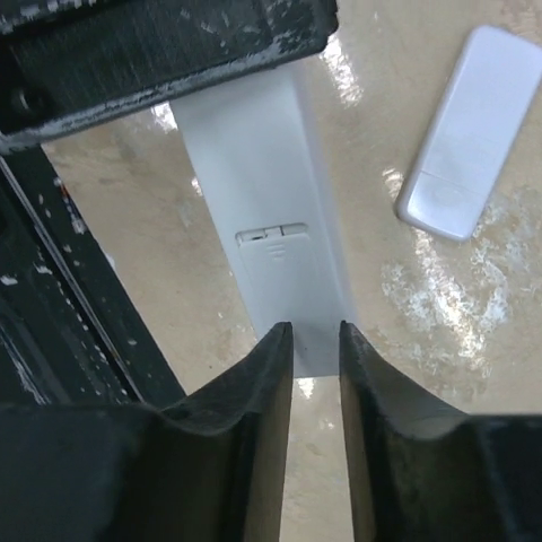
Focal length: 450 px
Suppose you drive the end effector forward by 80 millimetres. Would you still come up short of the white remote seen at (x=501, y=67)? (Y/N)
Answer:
Y
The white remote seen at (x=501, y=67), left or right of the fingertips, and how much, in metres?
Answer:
Right: 0.118 metres
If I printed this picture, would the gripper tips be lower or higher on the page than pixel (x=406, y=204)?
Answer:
Lower
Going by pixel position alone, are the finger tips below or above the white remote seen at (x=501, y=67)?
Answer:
Below
